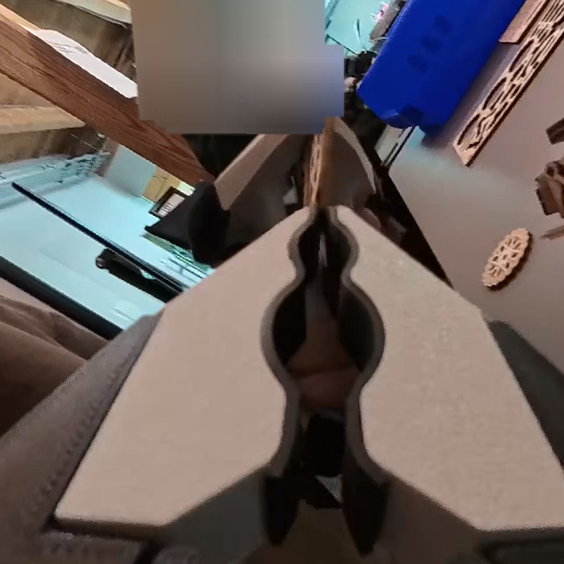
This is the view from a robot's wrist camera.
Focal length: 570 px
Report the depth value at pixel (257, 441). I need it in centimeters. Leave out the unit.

7.5

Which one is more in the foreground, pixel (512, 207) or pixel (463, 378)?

pixel (463, 378)

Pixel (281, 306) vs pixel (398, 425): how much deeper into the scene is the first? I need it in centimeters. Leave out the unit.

2.4

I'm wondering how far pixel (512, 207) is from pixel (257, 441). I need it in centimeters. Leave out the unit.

27.6

